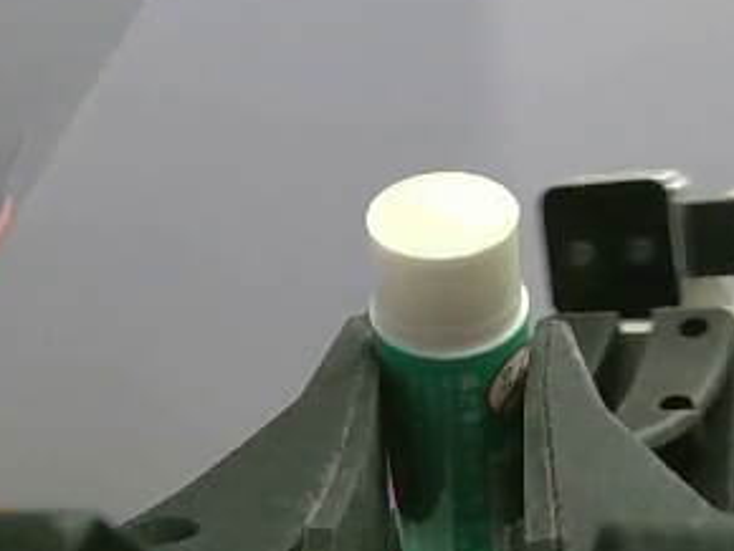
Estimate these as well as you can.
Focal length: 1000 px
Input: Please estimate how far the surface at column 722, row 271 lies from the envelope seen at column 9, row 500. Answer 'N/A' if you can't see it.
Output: N/A
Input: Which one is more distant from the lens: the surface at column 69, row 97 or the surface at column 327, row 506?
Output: the surface at column 69, row 97
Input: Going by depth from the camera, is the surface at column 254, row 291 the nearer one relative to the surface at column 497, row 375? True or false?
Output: false
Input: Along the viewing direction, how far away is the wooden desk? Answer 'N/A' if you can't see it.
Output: N/A
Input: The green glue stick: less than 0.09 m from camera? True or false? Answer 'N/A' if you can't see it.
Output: false
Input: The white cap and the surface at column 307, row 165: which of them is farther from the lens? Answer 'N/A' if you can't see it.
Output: the surface at column 307, row 165
